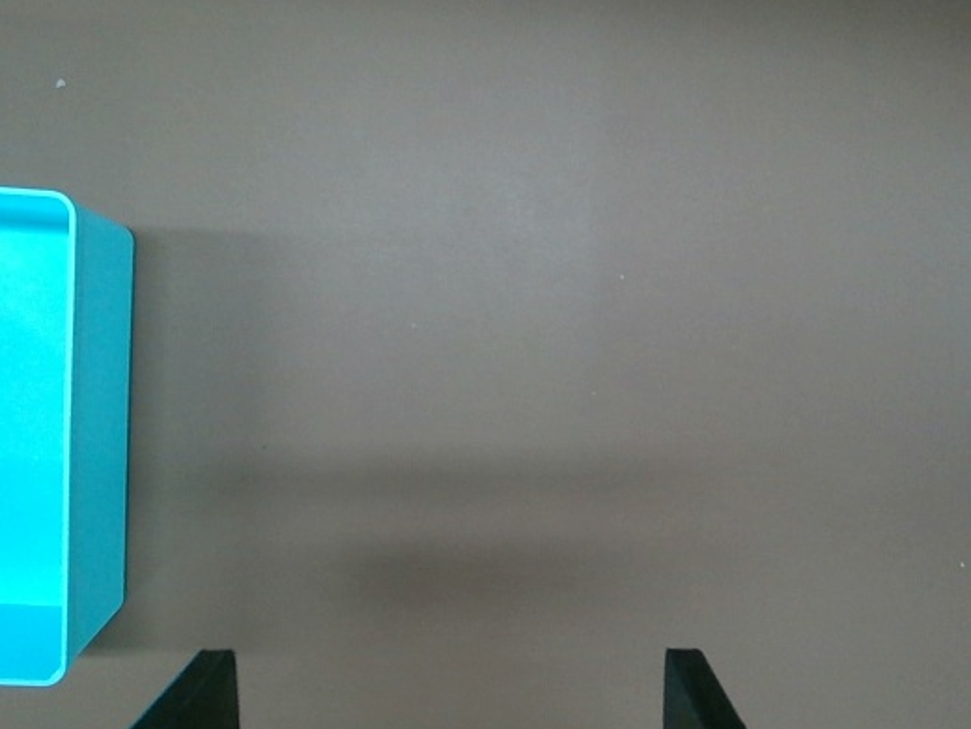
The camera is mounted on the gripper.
Input: Relative to the gripper, how far over to the left or right is the teal bin at pixel (83, 455)?
Output: Left 26.7 cm.
Input: What's the approach-axis offset to the teal bin at pixel (83, 455) from the fingertips?
Output: 31.4 cm.
